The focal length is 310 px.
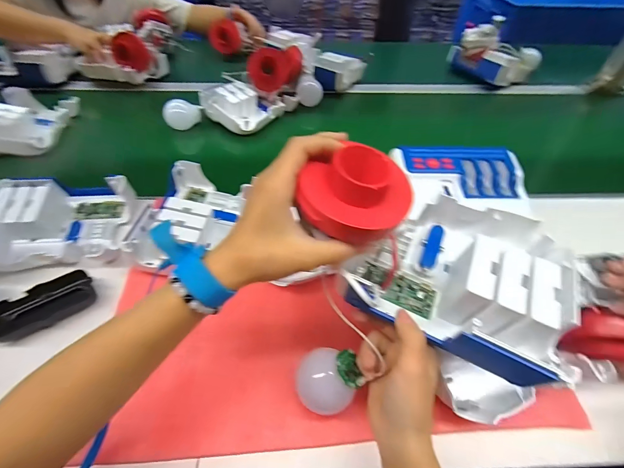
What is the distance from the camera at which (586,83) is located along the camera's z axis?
0.885m

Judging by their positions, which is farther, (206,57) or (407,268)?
(206,57)

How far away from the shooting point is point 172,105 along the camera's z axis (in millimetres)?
649

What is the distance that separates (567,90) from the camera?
919 millimetres

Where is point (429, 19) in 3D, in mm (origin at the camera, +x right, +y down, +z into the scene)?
(763, -1401, 2048)

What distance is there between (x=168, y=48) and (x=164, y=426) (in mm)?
1069

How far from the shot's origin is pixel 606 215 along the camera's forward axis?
2.386 feet

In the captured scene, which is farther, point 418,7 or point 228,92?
point 418,7

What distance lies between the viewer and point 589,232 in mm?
751

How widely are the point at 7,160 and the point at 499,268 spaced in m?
0.896

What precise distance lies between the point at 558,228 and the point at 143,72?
112.5 cm

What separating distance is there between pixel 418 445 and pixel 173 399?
25.6 centimetres

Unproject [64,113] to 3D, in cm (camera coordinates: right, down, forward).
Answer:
(-54.3, -26.5, 67.8)

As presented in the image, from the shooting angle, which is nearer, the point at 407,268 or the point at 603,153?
the point at 407,268

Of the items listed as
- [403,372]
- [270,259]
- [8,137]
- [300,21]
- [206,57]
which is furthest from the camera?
[300,21]

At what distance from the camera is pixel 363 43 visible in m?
1.935

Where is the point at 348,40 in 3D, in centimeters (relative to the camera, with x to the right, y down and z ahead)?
(22.7, -120.9, 196.0)

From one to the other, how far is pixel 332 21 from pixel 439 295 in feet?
7.072

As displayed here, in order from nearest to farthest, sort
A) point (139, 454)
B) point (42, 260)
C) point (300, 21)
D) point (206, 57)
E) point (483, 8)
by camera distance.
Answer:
1. point (139, 454)
2. point (42, 260)
3. point (206, 57)
4. point (483, 8)
5. point (300, 21)

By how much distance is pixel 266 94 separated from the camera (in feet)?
2.371

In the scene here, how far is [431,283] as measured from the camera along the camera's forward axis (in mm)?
300

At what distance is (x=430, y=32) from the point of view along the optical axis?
2.083 meters

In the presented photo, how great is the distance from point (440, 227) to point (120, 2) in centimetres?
127.1
